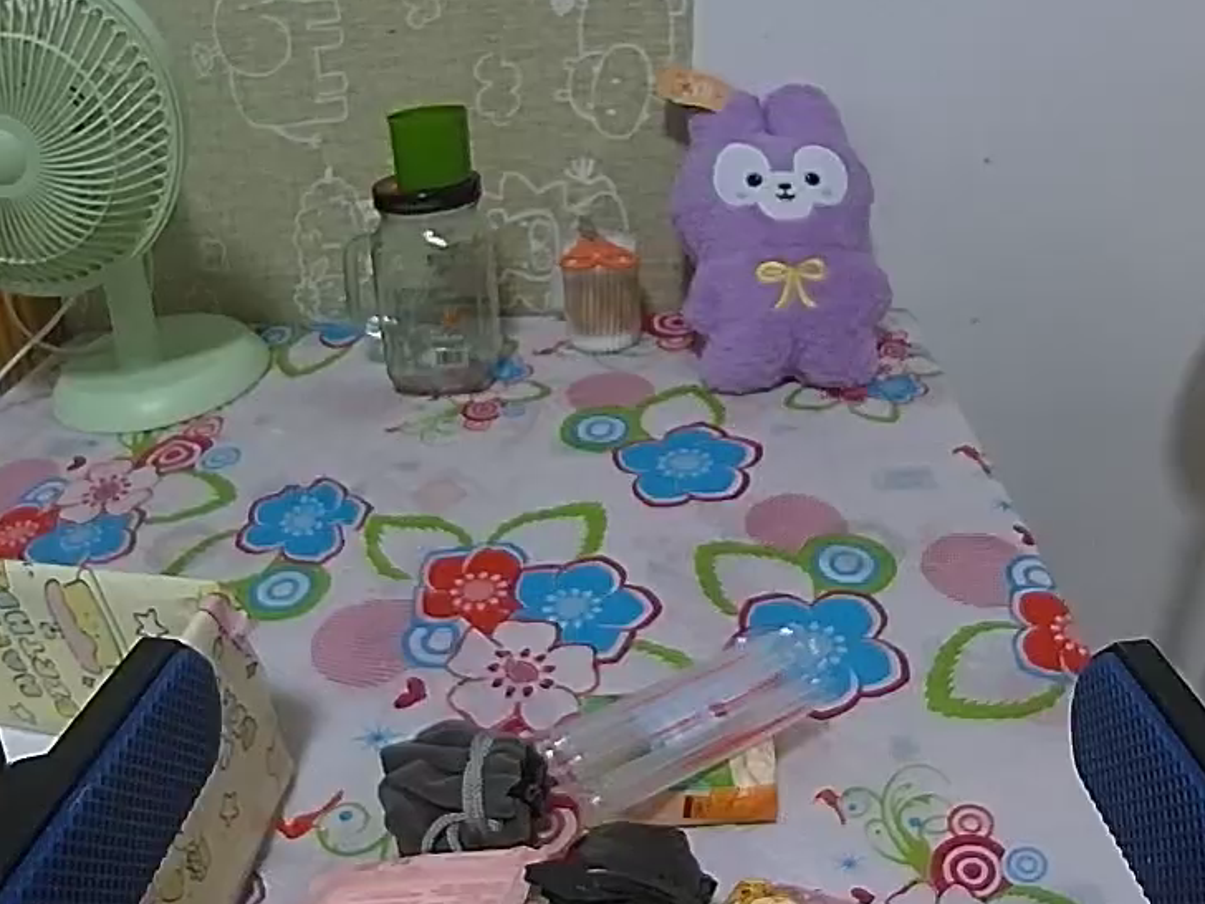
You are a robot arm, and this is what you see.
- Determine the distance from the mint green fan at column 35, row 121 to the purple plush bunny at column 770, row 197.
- 46.6 centimeters
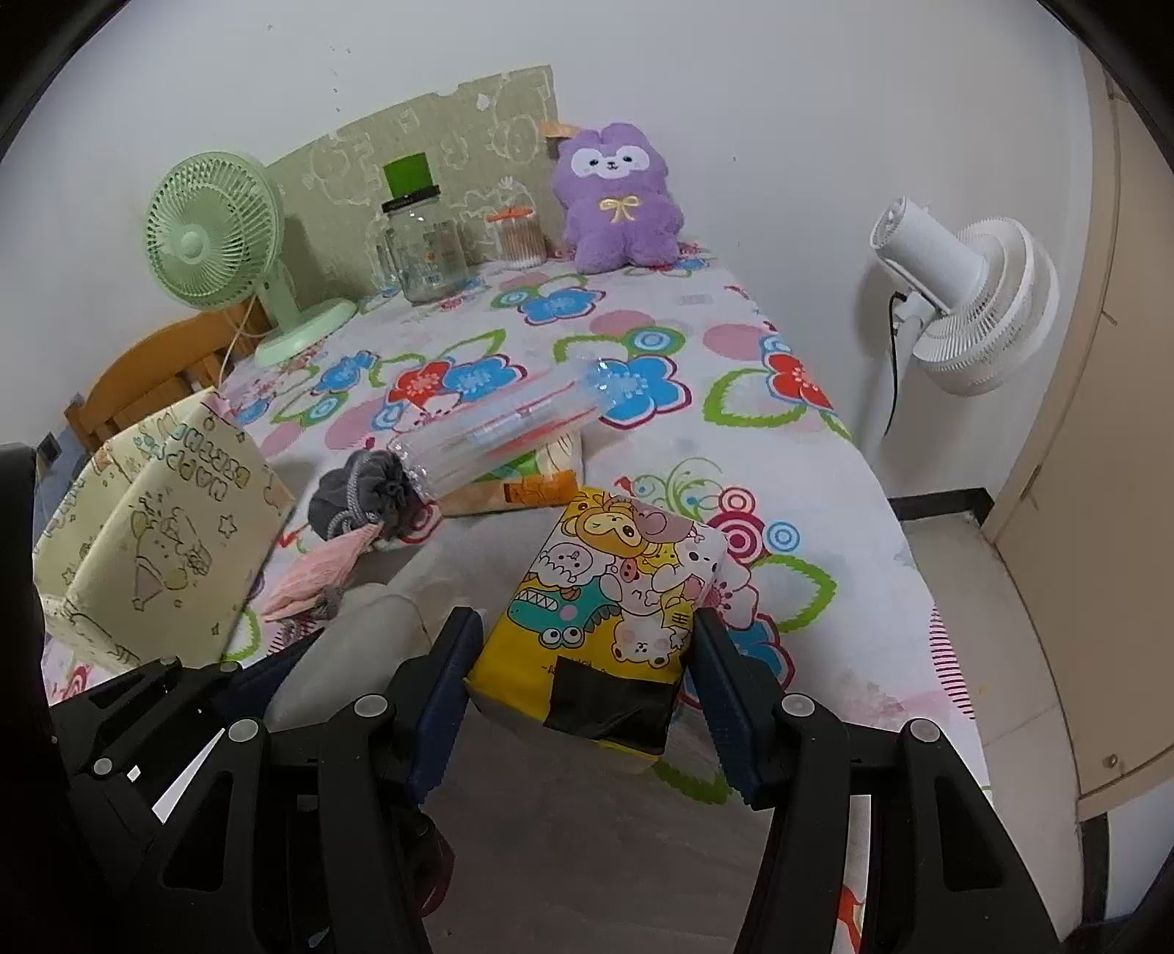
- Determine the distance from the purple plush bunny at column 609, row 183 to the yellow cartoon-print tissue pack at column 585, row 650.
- 49.3 centimeters
